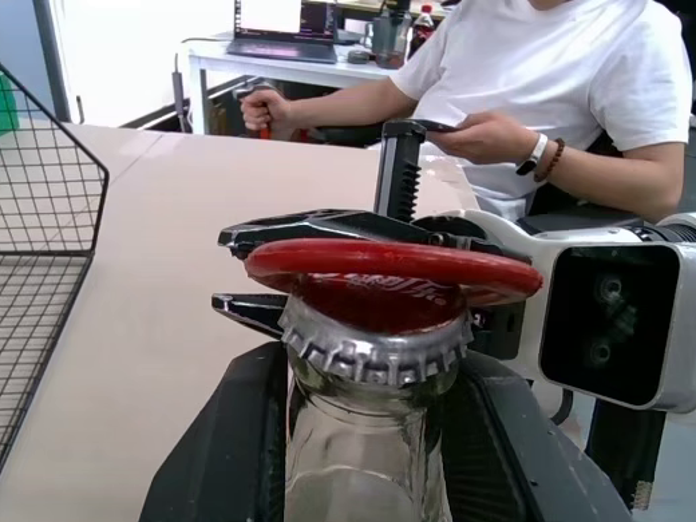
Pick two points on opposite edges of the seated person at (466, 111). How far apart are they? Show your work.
Physical size: about 71.9 cm
Edges: (241, 111), (689, 111)
Size in pixels = 689 - 241 = 448 px
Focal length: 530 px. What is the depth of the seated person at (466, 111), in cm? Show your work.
Distance from the camera = focal length * physical size / size in pixels = 530 * 71.9 / 448 = 85.1 cm
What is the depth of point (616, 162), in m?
0.797
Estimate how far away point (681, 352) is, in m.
0.120
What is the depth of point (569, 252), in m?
0.145
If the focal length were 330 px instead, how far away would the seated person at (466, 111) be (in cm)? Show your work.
Distance from the camera = focal length * physical size / size in pixels = 330 * 71.9 / 448 = 53.0 cm
